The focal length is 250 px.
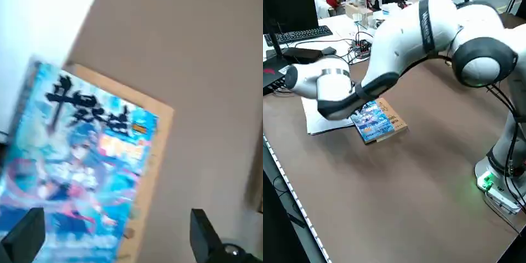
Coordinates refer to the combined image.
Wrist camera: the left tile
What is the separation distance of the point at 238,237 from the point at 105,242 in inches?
20.97

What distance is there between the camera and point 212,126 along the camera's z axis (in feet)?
1.560

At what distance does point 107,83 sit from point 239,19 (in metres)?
0.360

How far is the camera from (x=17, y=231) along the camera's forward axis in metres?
0.112

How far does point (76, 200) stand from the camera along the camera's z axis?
0.242 m

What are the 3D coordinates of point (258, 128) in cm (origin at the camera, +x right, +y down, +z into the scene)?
(33.1, -0.9, 64.0)

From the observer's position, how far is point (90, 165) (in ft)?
0.808

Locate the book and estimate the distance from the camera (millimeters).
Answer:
[69,182], 235 millimeters

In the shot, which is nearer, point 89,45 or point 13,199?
point 13,199

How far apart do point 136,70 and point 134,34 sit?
0.044 metres

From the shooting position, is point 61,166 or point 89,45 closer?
point 61,166

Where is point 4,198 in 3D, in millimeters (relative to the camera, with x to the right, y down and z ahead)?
(-103, 54, 198)

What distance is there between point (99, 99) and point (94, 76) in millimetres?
31

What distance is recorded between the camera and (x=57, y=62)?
0.244 m

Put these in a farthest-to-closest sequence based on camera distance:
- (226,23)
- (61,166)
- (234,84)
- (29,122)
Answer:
(234,84) > (226,23) > (61,166) > (29,122)

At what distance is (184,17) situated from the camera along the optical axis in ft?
1.206

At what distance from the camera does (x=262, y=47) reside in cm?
57.9

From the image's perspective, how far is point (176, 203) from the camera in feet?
1.415
